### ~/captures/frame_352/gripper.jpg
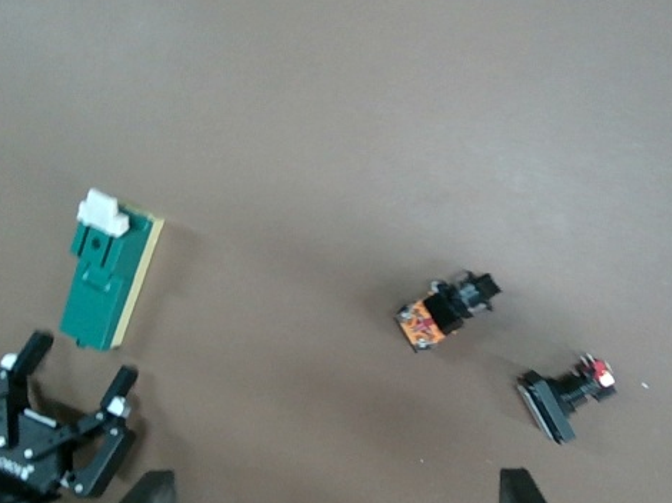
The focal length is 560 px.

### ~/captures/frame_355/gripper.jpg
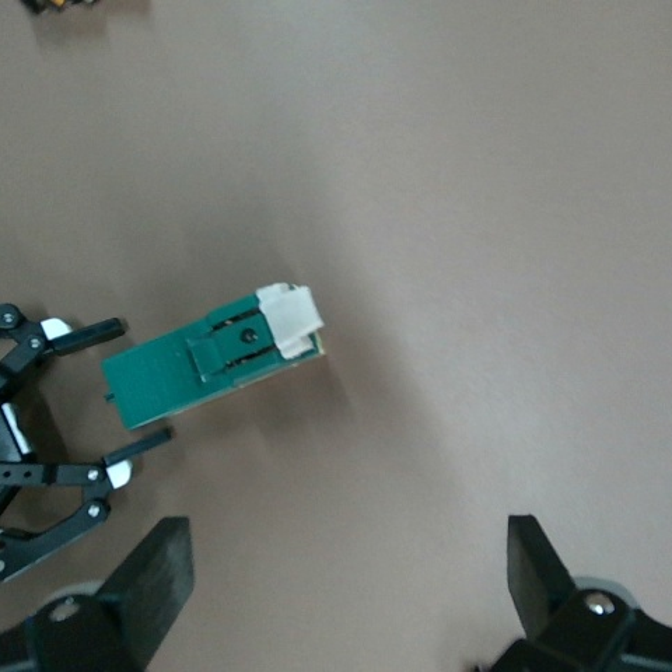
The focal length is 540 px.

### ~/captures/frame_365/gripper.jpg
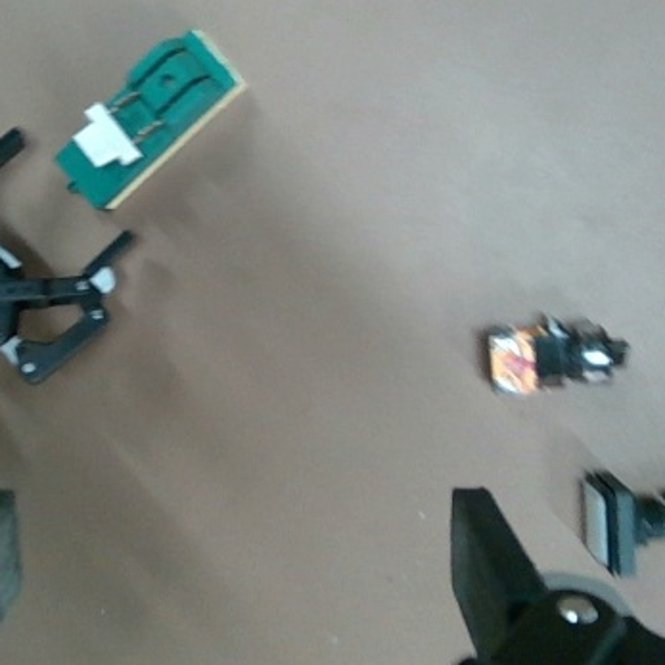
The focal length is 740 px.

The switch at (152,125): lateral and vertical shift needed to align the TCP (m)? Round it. Left by 0.06 metres / up by 0.10 metres.
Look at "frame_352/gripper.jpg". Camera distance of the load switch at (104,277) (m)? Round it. 0.45 metres.
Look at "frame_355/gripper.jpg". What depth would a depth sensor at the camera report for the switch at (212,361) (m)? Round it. 0.30 metres.
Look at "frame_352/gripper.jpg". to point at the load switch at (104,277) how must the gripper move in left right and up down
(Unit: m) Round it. Left by 0.20 metres / up by 0.03 metres.
